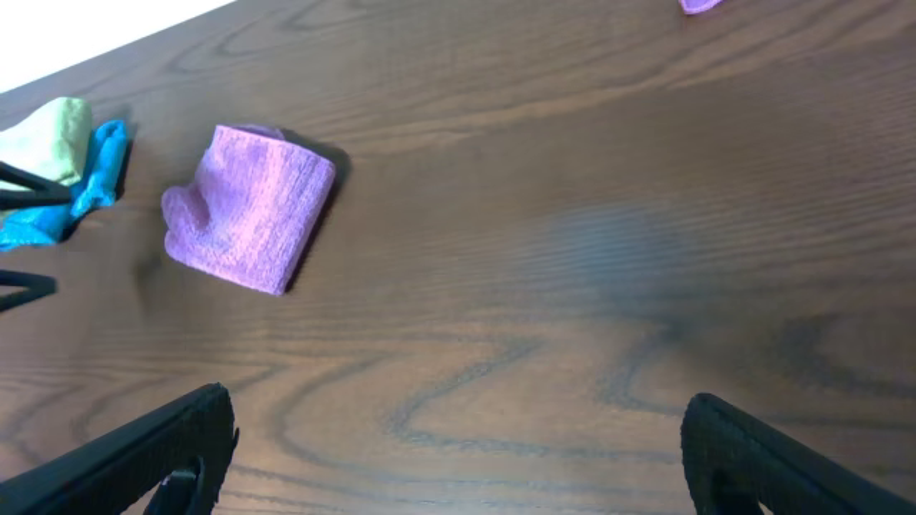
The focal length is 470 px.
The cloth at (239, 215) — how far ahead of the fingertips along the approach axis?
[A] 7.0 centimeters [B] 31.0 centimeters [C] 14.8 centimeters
B
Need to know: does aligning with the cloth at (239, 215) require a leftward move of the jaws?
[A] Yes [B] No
A
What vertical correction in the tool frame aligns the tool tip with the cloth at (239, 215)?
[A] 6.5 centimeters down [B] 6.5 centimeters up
A
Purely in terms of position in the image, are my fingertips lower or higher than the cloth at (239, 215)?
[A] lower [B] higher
A
